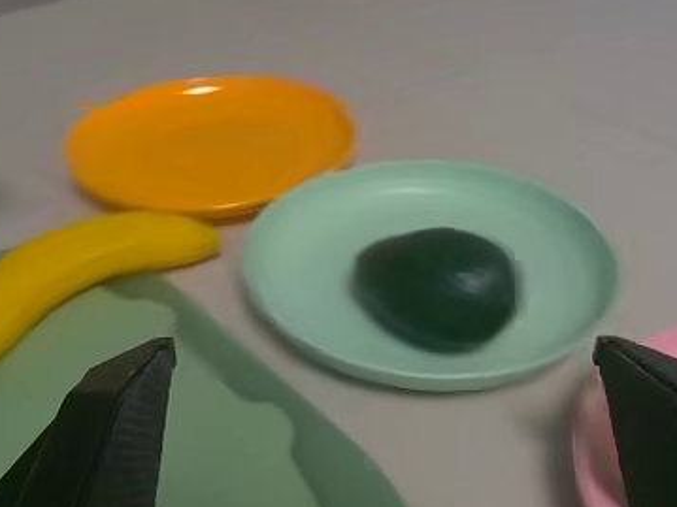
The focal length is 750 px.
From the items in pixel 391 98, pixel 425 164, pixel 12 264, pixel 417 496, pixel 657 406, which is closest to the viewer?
pixel 657 406

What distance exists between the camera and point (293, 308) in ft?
1.238

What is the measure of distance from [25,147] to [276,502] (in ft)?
1.153

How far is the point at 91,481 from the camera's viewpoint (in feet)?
0.283

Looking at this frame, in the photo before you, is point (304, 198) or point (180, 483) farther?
point (304, 198)

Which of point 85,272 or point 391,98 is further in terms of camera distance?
point 391,98

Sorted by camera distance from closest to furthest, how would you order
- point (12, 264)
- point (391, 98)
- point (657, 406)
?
1. point (657, 406)
2. point (12, 264)
3. point (391, 98)

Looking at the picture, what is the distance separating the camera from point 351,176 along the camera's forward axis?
18.16 inches

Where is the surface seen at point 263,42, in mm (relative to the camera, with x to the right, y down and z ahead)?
(-68, -188, 684)

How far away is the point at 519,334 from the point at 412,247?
68 millimetres

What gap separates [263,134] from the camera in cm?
53.8

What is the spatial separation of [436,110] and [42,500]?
51.8cm

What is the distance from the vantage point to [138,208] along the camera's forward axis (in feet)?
1.461

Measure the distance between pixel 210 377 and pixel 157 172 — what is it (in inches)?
7.71

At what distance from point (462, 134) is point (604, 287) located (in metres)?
0.199

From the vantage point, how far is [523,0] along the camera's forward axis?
76.8 centimetres

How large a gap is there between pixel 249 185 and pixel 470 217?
14.0 cm

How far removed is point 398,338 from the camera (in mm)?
358

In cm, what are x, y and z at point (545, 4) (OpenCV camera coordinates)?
(20.4, -24.4, 75.8)

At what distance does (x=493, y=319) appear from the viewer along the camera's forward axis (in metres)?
0.329

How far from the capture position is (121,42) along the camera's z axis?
687 millimetres

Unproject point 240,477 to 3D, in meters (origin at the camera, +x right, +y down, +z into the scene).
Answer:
(-0.040, 0.091, 0.295)

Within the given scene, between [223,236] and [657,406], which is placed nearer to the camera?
[657,406]
